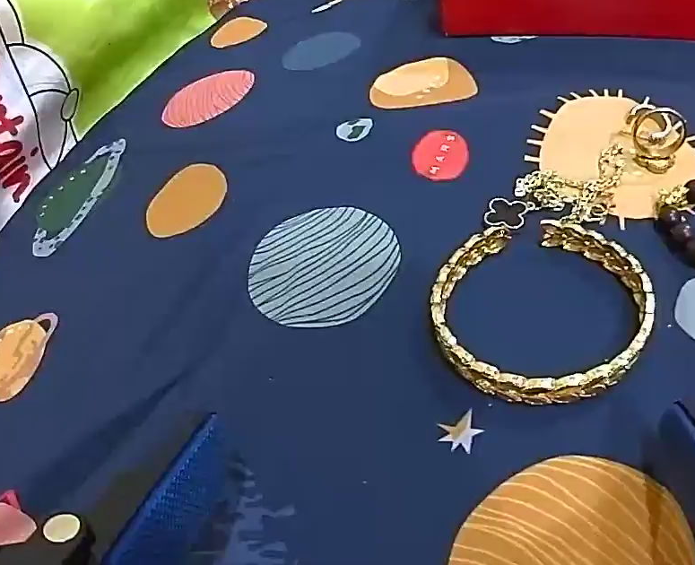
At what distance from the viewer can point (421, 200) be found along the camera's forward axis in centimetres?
17.8

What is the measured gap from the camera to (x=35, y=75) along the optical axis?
0.242 metres

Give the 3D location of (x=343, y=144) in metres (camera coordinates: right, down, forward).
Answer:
(-0.002, -0.052, 0.206)

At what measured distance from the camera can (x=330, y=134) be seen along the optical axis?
213mm

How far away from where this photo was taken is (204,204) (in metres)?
0.201

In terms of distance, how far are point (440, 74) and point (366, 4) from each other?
10.8cm

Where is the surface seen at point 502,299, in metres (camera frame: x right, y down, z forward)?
(0.042, 0.005, 0.148)

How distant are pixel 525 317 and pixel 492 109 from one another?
9.7cm

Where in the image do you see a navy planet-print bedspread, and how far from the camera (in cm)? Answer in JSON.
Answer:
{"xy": [305, 170], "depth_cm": 20.1}

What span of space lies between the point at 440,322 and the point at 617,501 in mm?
63

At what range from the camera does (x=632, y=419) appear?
116mm

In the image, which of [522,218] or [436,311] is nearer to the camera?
[436,311]

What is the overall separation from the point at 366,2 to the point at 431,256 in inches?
8.36

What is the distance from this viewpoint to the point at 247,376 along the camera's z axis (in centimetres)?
14.9

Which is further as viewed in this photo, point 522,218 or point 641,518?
point 522,218

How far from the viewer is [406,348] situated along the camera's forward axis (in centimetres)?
14.4

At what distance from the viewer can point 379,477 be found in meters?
0.123

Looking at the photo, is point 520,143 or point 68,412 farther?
point 520,143
